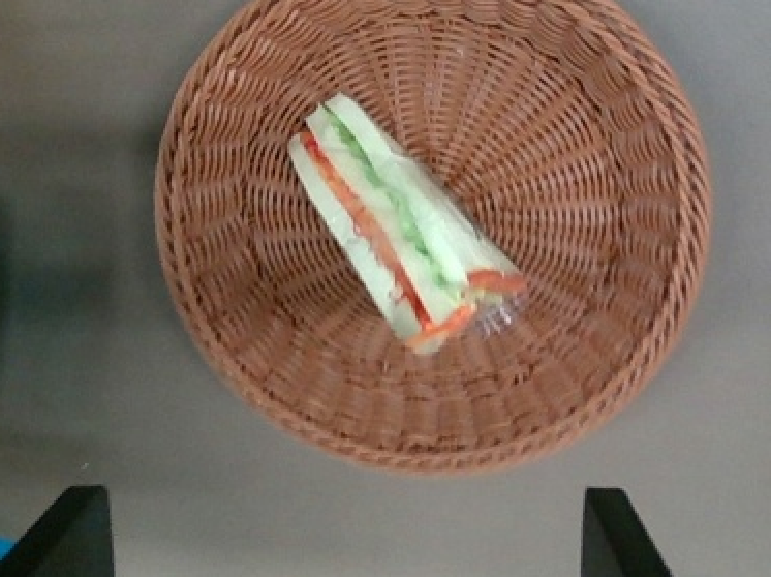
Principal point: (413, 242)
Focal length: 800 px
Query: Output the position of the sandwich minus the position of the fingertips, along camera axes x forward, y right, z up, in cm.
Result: (21.5, 0.8, 5.8)
